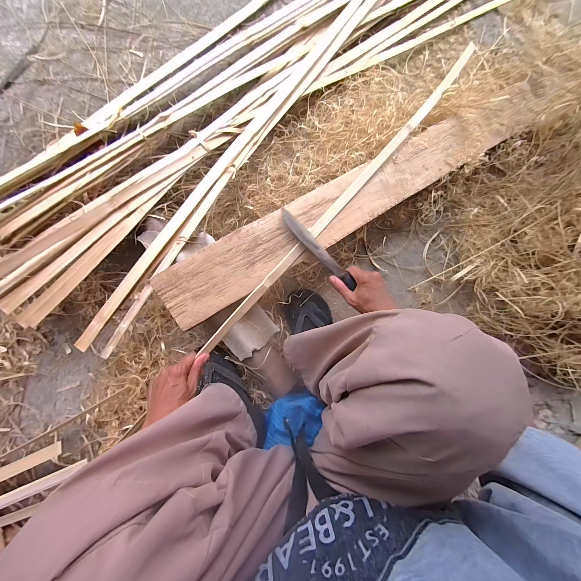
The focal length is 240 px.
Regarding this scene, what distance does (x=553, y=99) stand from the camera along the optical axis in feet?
2.08

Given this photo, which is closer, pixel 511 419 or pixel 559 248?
pixel 511 419

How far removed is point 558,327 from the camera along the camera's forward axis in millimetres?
587

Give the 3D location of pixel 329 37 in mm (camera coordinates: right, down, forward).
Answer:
(101, -657, 635)

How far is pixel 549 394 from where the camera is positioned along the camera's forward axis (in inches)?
24.82

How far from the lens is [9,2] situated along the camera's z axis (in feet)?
1.97

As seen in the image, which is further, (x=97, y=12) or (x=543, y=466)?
(x=97, y=12)

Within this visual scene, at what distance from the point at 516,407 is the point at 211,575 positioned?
0.827 ft

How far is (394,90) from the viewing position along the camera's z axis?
0.63 meters

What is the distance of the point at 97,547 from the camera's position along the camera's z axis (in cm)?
14.7

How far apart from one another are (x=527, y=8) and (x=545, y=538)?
1.39m

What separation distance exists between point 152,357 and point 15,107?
677mm

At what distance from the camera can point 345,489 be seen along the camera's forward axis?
300 mm

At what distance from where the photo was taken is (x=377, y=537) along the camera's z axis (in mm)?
222

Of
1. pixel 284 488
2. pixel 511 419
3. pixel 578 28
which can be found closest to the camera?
pixel 511 419

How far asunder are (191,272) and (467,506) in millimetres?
513

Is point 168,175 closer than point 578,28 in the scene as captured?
Yes

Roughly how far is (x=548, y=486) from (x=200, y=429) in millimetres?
387

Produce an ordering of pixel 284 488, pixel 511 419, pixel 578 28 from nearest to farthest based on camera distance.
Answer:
pixel 511 419 < pixel 284 488 < pixel 578 28

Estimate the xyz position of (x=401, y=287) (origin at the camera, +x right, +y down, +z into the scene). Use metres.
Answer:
(0.299, -0.008, 0.657)

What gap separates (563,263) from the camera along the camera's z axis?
0.55 meters

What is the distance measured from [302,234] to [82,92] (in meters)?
0.66

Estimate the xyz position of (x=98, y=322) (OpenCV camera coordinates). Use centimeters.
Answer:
(-39.3, 6.5, 50.0)
